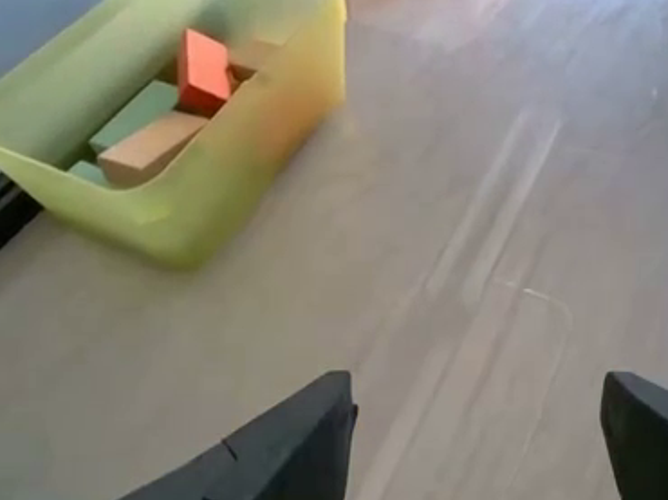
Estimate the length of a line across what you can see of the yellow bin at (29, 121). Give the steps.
Actual size ≈ 14.0 cm
Edges: (99, 5), (271, 178)
Apparent size = √((271 - 99)² + (178 - 5)²) = 244 px
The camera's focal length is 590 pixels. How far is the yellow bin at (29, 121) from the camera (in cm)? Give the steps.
Distance from the camera = focal length · actual size / apparent size = 590 · 14.0 / 244 = 33.9 cm
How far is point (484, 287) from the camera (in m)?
0.288
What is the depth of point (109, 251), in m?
0.317
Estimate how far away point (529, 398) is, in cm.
25.5
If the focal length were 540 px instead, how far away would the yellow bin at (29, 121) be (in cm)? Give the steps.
Distance from the camera = focal length · actual size / apparent size = 540 · 14.0 / 244 = 31.0 cm
